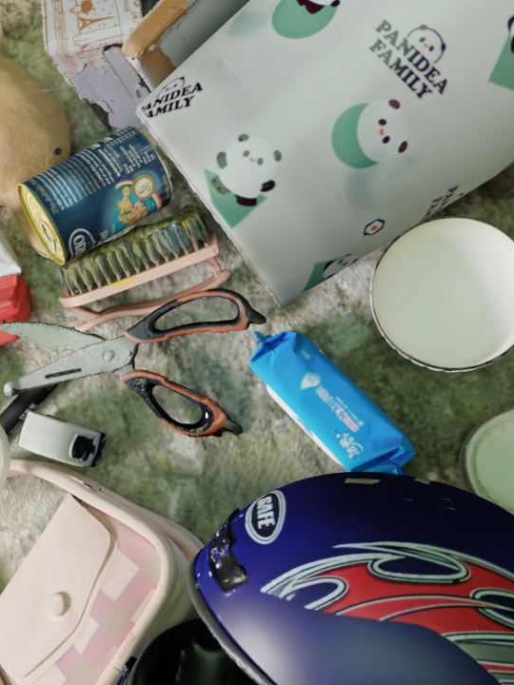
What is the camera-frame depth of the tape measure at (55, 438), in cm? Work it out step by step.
Edge pixels: (21, 428), (100, 454)
Real span parallel to the image plane: about 7.0 cm
Apparent span = sqrt((100 - 21)^2 + (454 - 428)^2) = 83 px
Focal length: about 870 px
Distance from the camera = focal length * real span / apparent span = 870 * 7.0 / 83 = 73.4 cm
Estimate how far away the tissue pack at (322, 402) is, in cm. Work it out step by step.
Edge pixels: (256, 332), (399, 473)
Real span parallel to the image plane: about 15.3 cm
Apparent span = sqrt((399 - 256)^2 + (473 - 332)^2) = 201 px
Distance from the camera = focal length * real span / apparent span = 870 * 15.3 / 201 = 66.2 cm
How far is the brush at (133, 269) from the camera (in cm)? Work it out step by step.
Edge pixels: (59, 301), (218, 240)
Real span parallel to the image plane: about 14.4 cm
Apparent span = sqrt((218 - 59)^2 + (301 - 240)^2) = 170 px
Distance from the camera = focal length * real span / apparent span = 870 * 14.4 / 170 = 73.7 cm
